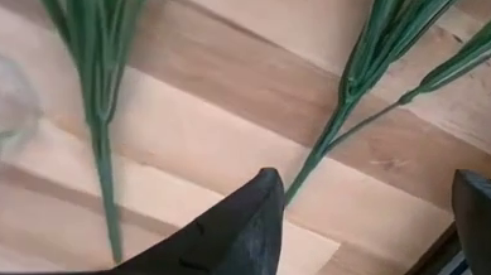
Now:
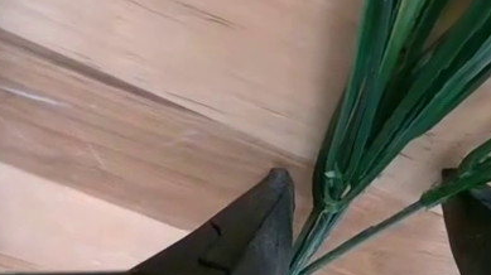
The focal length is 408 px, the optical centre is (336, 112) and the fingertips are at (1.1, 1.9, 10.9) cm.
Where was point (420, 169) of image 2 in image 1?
[397, 82]
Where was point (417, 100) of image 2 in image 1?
[397, 37]
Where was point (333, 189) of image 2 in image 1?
[351, 88]
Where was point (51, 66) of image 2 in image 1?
[208, 19]
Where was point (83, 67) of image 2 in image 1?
[225, 19]
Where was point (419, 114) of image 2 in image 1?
[397, 44]
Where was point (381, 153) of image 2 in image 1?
[379, 67]
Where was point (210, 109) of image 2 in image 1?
[288, 44]
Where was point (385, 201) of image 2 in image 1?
[378, 101]
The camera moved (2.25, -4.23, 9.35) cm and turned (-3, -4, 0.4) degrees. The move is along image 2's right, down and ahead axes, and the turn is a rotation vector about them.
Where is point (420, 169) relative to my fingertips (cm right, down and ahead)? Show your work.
In image 1: (397, 82)
Lens distortion: small
Without the rotation = (397, 82) rotated by (3, 4, -0.4) degrees = (427, 59)
Parallax in y = 59 - 169 = -110 px
Pixels from centre = 59 - 112 = -53 px
Depth = (focal length · move down - pixels from centre · move ahead) / parallax = (408 · (-4.23) - (-53) · 9.35) / (-110) = (-1725.84 - (-495.55)) / (-110) = -1230.29 / (-110) = 11.2 cm
Right of the camera = (x - centre x) · depth / focal length = (420 - 336) · 11.2 / 408 = 2.3 cm
Down from the camera = (y - centre y) · depth / focal length = (169 - 112) · 11.2 / 408 = 1.6 cm
From the fingertips = (right, down, depth) - fingertips = (2.3, 1.6, 11.2) - (1.1, 1.9, 10.9) = (1.2, -0.3, 0.3) cm
Between the fingers? yes
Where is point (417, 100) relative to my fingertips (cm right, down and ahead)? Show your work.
In image 1: (397, 37)
Lens distortion: small
Without the rotation = (397, 37) rotated by (3, 4, -0.4) degrees = (427, 13)
Parallax in y = 13 - 100 = -87 px
Pixels from centre = 13 - 112 = -99 px
Depth = (focal length · move down - pixels from centre · move ahead) / parallax = (408 · (-4.23) - (-99) · 9.35) / (-87) = (-1725.84 - (-925.65)) / (-87) = -800.19 / (-87) = 9.2 cm
Right of the camera = (x - centre x) · depth / focal length = (417 - 336) · 9.2 / 408 = 1.8 cm
Down from the camera = (y - centre y) · depth / focal length = (100 - 112) · 9.2 / 408 = -0.3 cm
From the fingertips = (right, down, depth) - fingertips = (1.8, -0.3, 9.2) - (1.1, 1.9, 10.9) = (0.7, -2.2, -1.7) cm
Between the fingers? no
